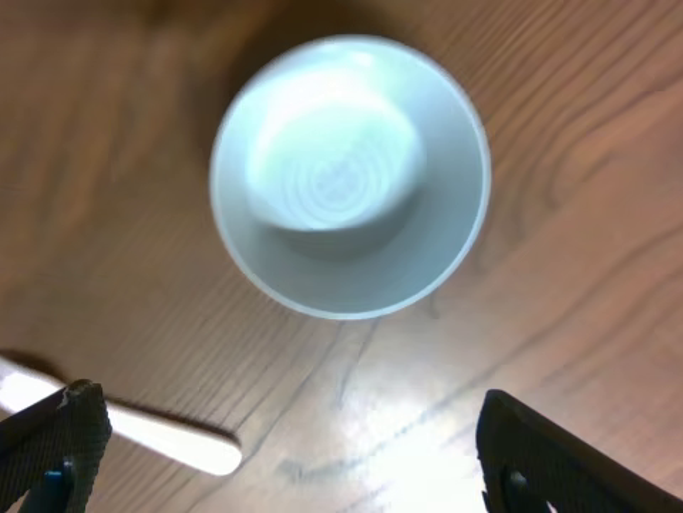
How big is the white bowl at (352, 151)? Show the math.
True span: about 12.9 cm
Edge pixels: (350, 36), (350, 318)
Span in pixels = 318 - 36 = 282 px
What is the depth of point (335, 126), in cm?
23.7
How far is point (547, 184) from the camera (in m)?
0.25
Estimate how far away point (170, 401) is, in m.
0.27
